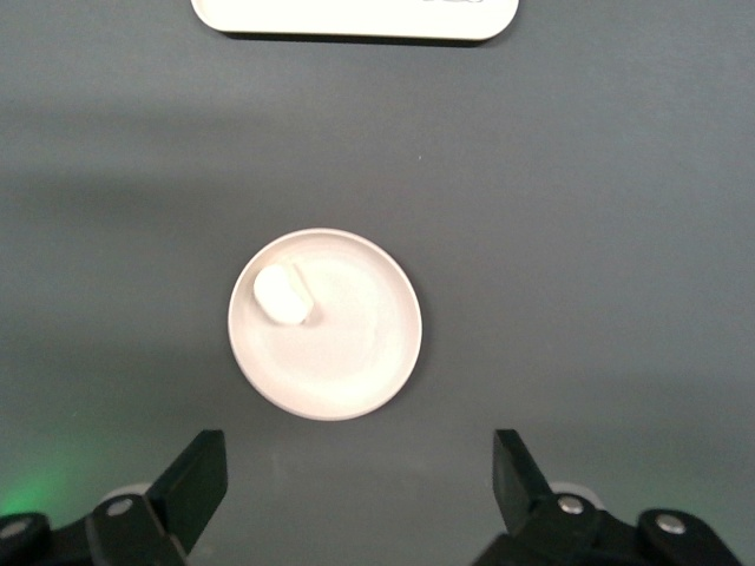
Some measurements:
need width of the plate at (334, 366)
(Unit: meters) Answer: 0.197 meters
